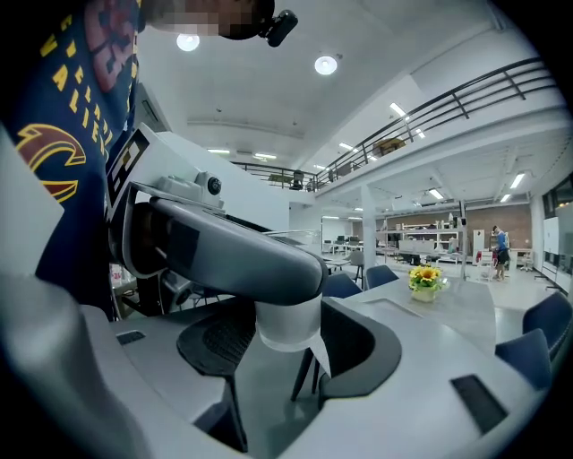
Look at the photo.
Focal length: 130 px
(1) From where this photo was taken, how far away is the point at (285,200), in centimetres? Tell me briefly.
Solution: The distance between the lens and the point at (285,200) is 336.6 centimetres.
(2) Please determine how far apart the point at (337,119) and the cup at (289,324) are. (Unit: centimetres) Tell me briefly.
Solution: The Euclidean distance from the point at (337,119) to the cup at (289,324) measures 561.3 centimetres.
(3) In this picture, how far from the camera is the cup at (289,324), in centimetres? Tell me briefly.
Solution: The cup at (289,324) is at a depth of 6.8 centimetres.
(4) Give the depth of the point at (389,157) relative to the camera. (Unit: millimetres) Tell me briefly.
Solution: The camera sees the point at (389,157) at a depth of 2284 millimetres.
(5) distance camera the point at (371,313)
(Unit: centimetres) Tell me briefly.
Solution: The depth of the point at (371,313) is 46.0 centimetres.
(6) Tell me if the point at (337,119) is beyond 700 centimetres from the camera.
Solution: No.
